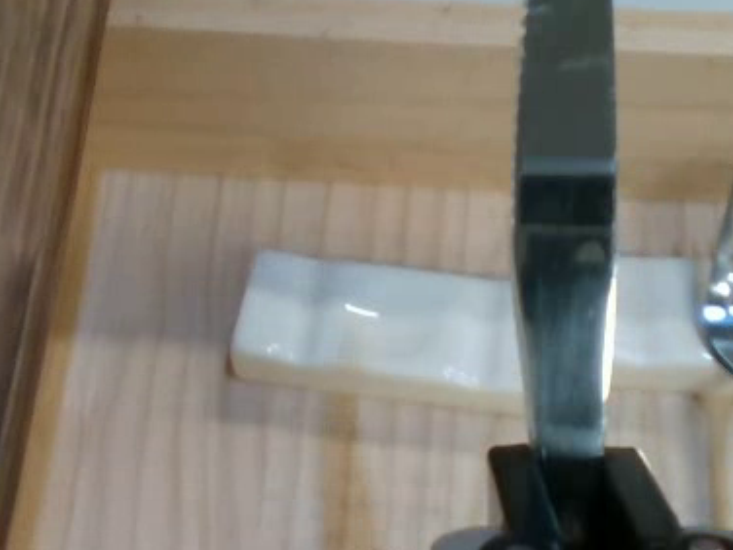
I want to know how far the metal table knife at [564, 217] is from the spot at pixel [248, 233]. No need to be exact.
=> 28 cm
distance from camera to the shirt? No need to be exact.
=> I'd need a view that shows the shirt, and this one doesn't.
